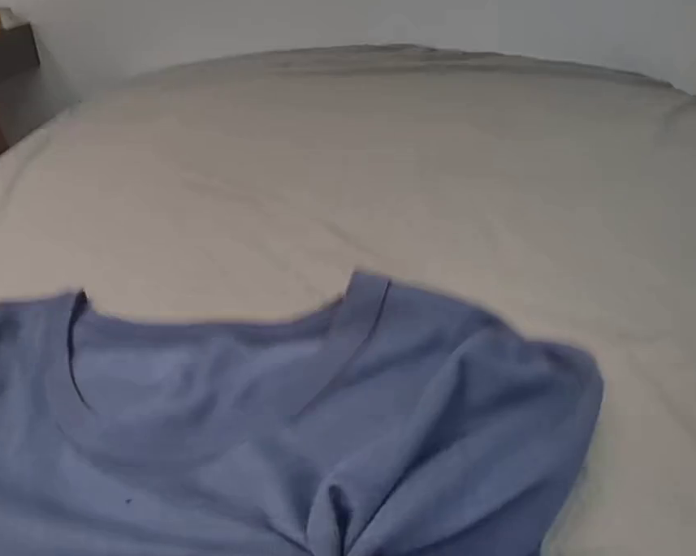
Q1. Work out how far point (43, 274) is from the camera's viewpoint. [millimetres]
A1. 297 millimetres

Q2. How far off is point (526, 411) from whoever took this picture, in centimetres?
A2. 16.6 centimetres

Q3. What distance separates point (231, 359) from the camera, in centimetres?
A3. 20.3 centimetres

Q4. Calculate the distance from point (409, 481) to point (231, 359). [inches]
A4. 4.0 inches

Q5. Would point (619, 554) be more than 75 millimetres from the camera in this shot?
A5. Yes

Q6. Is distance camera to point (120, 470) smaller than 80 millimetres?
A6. No

